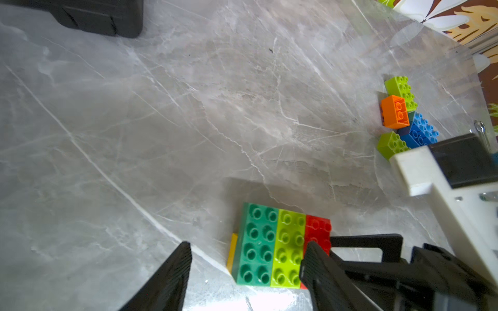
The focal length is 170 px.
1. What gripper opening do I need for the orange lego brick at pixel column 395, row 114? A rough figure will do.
Approx. 4 centimeters
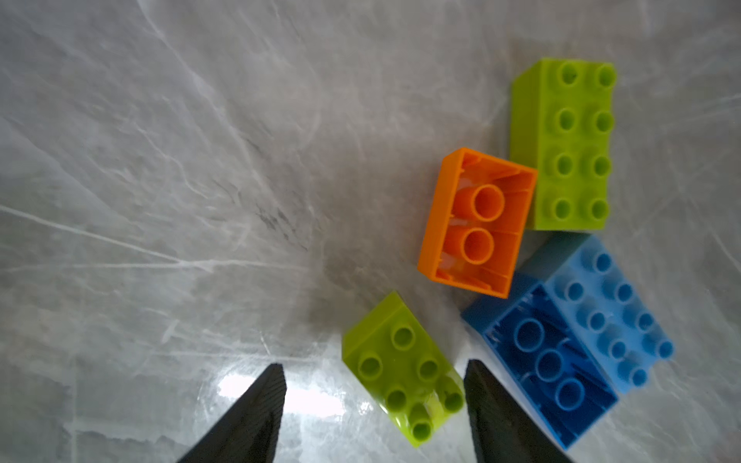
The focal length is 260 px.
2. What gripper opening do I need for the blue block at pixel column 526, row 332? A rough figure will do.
Approx. 3 centimeters
